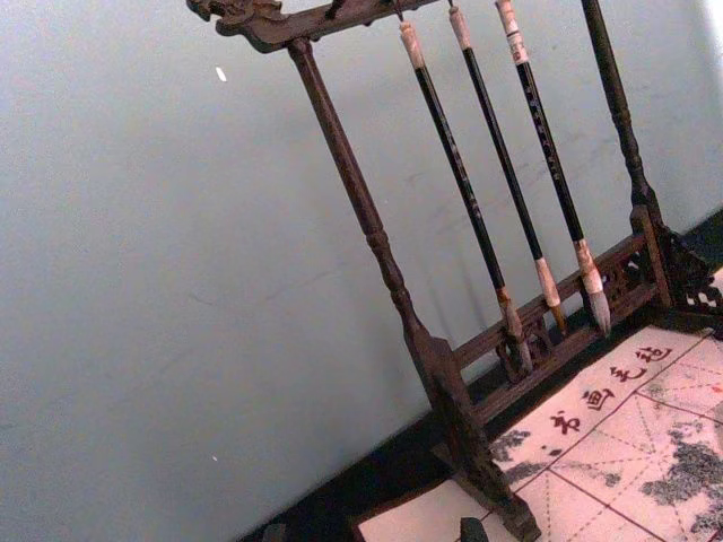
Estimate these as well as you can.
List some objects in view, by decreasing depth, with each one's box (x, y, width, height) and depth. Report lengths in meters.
- wooden brush stand: [188, 0, 535, 541]; 0.359 m
- black calligraphy brush: [496, 0, 115, 335]; 0.320 m
- white calligraphy felt mat: [358, 326, 365, 216]; 0.260 m

